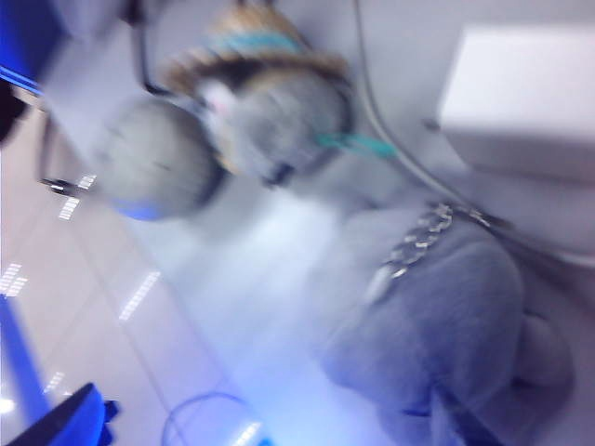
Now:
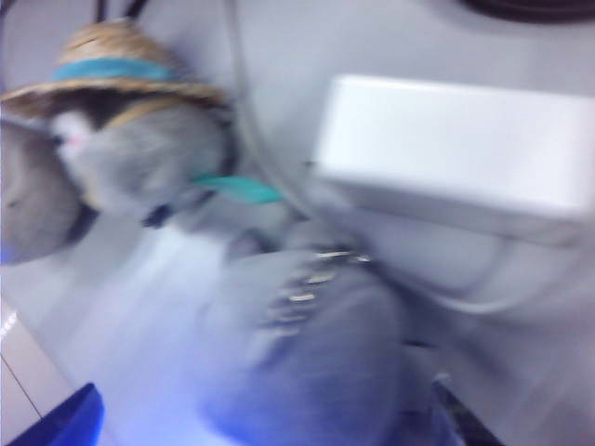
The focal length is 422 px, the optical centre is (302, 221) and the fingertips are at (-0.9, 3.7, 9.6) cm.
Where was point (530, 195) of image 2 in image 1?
out of view
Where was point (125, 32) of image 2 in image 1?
[267, 13]
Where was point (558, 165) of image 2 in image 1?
out of view
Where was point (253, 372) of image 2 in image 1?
[368, 310]
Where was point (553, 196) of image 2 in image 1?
out of view
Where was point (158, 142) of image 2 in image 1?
[292, 105]
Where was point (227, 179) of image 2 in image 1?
[347, 140]
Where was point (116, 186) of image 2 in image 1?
[253, 144]
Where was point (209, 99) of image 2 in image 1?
[334, 72]
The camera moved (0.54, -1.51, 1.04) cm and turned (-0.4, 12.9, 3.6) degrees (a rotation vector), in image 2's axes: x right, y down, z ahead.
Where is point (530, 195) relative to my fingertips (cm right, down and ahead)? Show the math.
Match in image 1: out of view, so can't triangulate
Estimated depth ≈ 10.0 cm
Right of the camera = (x - centre x) × depth / focal length = (530 - 302) × 10.0 / 422 = 5.4 cm
Down from the camera = (y - centre y) × depth / focal length = (195 - 221) × 10.0 / 422 = -0.6 cm
From the fingertips = (right, down, depth) - fingertips = (5.4, -0.6, 10.0) - (-0.9, 3.7, 9.6) = (6.3, -4.3, 0.4) cm
Would the fingertips close on that exact spot? no
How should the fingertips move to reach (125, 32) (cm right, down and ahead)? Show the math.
Match in image 1: (267, 13)
Lens distortion: small
Without the rotation = (267, 13) rotated by (0.4, -12.9, -3.6) degrees = (153, 5)
Parallax in x = 153 - 125 = 28 px
Pixels from centre = 153 - 302 = -149 px
Depth = (focal length × move right - pixels from centre × move ahead) / parallax = (422 × 0.54 - (-149) × 1.04) / 28 = (227.88 - (-154.96)) / 28 = 382.84 / 28 = 13.7 cm
Right of the camera = (x - centre x) × depth / focal length = (125 - 302) × 13.7 / 422 = -5.7 cm
Down from the camera = (y - centre y) × depth / focal length = (32 - 221) × 13.7 / 422 = -6.1 cm
From the fingertips = (right, down, depth) - fingertips = (-5.7, -6.1, 13.7) - (-0.9, 3.7, 9.6) = (-4.8, -9.8, 4.1) cm
Would the fingertips close on that exact spot? no
